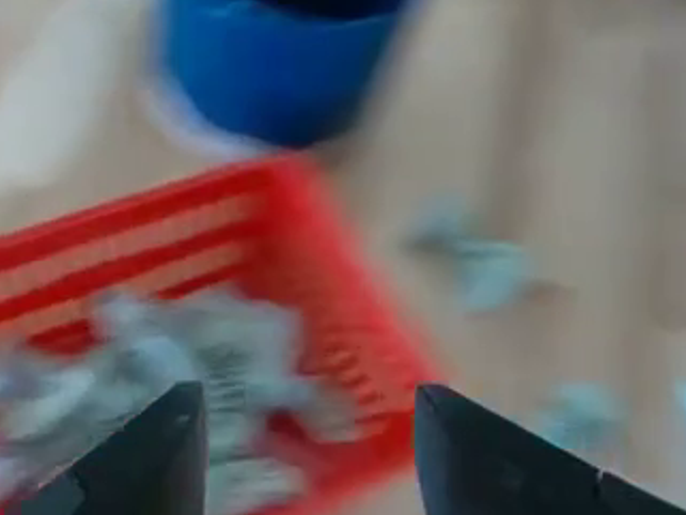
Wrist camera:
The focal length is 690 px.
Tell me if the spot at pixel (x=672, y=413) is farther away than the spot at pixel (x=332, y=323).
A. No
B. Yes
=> B. Yes
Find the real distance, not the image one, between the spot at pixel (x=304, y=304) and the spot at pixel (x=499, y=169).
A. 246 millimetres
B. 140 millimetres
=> B. 140 millimetres
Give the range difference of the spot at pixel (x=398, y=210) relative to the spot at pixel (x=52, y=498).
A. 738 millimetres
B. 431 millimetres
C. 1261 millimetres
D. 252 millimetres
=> D. 252 millimetres
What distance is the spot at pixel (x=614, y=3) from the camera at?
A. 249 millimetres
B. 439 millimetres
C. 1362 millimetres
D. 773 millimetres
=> B. 439 millimetres
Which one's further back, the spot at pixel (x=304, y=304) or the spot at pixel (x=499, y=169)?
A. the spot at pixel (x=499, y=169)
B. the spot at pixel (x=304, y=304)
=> A. the spot at pixel (x=499, y=169)
